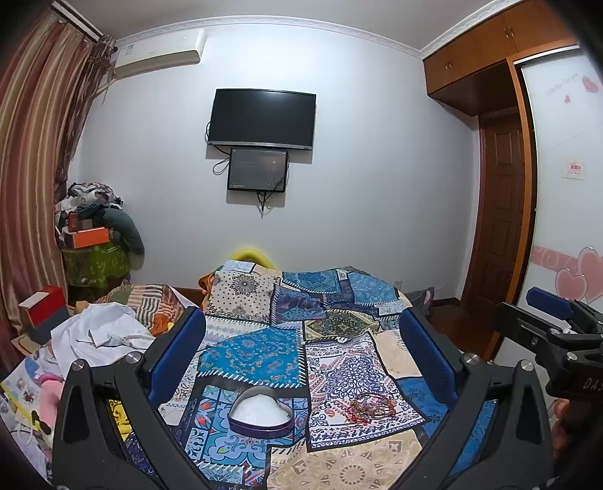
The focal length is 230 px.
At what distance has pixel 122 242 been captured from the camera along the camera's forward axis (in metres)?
1.333

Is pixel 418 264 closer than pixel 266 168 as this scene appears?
No

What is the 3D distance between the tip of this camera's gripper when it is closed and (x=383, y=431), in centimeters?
27.3

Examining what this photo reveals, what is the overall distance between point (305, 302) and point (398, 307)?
365 millimetres

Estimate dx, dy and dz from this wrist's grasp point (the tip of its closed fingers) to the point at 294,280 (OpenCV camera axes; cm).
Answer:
(-3.6, 13.1, 89.6)

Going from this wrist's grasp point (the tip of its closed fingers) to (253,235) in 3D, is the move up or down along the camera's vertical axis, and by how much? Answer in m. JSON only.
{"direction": "up", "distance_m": 0.088}

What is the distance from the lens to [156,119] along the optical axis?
1.356 meters

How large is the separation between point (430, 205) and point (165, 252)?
2243 mm

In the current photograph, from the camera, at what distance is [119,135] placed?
131.2cm

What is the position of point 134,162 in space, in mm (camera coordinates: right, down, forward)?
(-1323, -636, 1391)

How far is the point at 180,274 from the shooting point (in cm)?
162.3

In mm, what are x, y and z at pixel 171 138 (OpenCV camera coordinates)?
(-987, -789, 1414)

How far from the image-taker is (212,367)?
391mm

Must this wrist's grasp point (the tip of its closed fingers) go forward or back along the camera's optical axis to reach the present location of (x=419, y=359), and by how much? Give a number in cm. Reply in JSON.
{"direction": "back", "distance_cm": 4.4}

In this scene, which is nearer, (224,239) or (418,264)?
(224,239)

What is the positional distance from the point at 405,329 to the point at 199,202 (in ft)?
5.527

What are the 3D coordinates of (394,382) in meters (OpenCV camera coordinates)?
(0.170, 0.259, 0.350)

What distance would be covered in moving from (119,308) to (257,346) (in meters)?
0.756

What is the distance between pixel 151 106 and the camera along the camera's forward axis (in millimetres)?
1321

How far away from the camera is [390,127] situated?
5.373 ft

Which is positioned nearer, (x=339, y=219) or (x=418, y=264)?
(x=339, y=219)

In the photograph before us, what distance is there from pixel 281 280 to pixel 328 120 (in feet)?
4.173

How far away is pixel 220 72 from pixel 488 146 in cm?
249.6

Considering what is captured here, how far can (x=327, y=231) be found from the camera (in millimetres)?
1730

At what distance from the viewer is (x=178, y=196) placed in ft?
4.960
